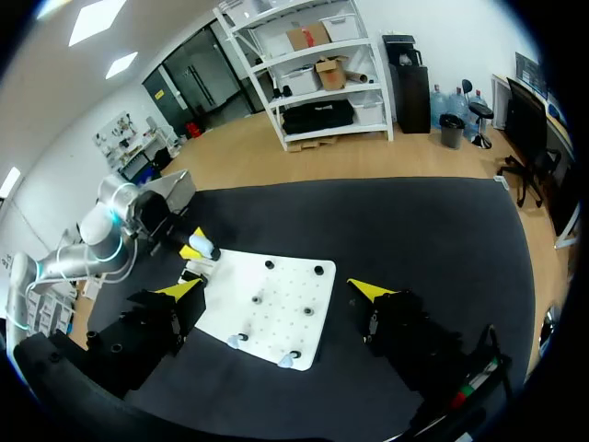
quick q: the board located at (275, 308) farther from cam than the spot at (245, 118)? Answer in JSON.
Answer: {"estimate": false}
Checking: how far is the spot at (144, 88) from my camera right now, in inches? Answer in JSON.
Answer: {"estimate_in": 126.2}
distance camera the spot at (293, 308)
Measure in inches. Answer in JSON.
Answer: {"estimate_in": 9.7}
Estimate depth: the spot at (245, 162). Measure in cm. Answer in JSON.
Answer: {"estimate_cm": 223.8}
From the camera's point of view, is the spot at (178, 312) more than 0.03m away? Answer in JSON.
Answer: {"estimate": true}
